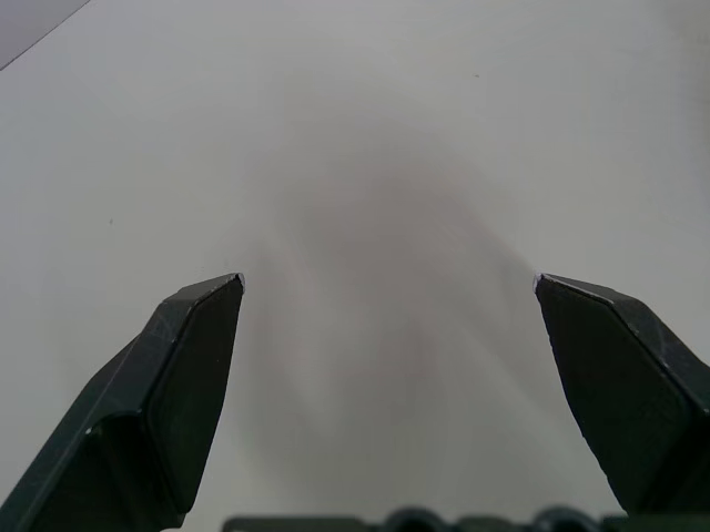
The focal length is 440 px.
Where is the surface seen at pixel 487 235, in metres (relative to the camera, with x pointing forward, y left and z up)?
(0.131, -0.040, 0.010)

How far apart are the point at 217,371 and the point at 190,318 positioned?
0.051 feet

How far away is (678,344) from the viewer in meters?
0.067

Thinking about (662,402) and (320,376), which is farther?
(320,376)

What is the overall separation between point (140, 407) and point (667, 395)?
7.3 cm

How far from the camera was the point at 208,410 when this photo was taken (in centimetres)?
7.7

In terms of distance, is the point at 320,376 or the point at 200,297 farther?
the point at 320,376

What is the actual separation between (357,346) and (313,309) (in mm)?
18

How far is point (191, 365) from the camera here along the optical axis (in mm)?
70

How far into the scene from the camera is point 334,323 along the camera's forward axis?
5.22 inches

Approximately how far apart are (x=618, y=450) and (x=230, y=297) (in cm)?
7.7

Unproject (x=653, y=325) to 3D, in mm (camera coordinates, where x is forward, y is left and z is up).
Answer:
(70, -49, -9)

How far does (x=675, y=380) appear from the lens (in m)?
0.060

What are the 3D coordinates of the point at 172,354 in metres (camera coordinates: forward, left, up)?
(0.065, 0.027, -0.013)

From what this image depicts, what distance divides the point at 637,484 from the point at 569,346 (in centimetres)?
2.7

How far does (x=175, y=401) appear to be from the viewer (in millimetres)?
65

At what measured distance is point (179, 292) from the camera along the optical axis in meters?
0.083

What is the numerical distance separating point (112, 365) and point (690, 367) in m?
0.084

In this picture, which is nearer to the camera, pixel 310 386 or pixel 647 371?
pixel 647 371

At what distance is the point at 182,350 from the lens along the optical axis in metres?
0.067

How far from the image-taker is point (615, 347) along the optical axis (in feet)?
0.236
